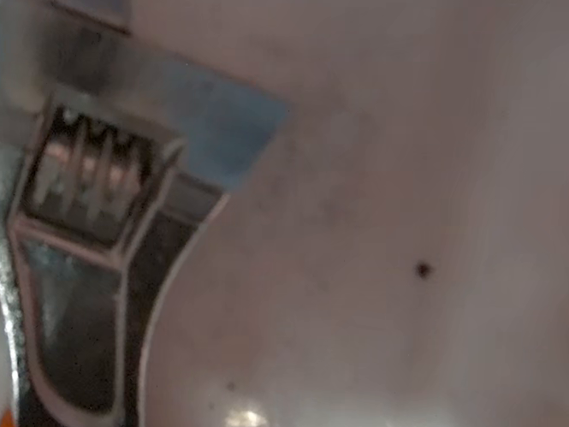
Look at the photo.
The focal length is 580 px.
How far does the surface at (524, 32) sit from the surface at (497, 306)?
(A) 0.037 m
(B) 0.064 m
(A) 0.037 m
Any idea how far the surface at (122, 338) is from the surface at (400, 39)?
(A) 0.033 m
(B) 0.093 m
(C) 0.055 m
(C) 0.055 m
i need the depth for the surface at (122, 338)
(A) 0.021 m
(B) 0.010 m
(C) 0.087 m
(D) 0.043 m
(C) 0.087 m
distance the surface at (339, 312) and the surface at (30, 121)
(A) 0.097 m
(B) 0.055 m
(B) 0.055 m
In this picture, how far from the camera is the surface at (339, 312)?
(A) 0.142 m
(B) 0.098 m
(B) 0.098 m
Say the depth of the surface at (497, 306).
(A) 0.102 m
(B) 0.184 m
(A) 0.102 m
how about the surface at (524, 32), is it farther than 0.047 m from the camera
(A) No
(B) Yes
(B) Yes
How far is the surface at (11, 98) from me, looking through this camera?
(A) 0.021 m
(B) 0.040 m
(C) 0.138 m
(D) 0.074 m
(D) 0.074 m
